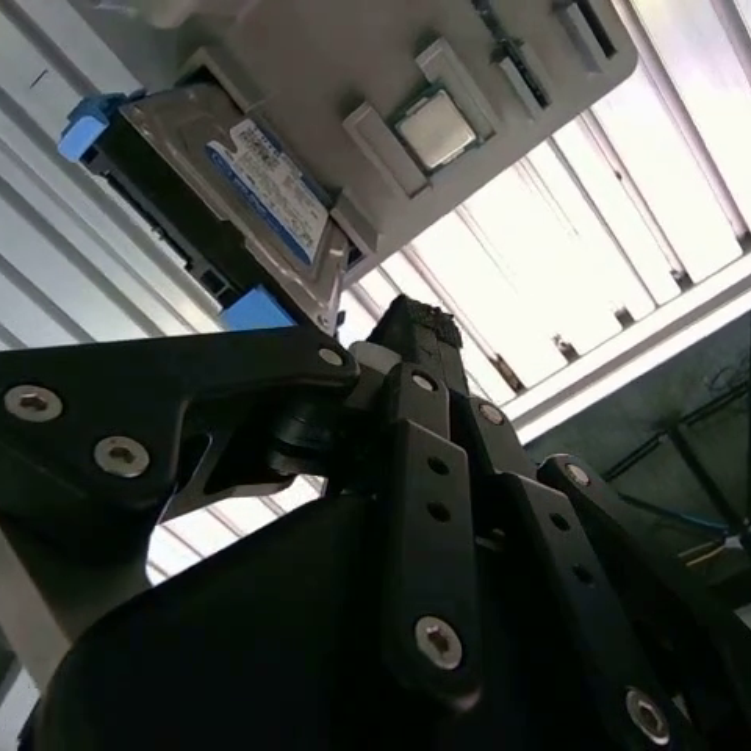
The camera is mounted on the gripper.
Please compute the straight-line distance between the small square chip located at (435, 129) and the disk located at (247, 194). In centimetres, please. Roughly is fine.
13 cm
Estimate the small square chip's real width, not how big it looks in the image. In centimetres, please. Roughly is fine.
3 cm
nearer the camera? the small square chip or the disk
The disk
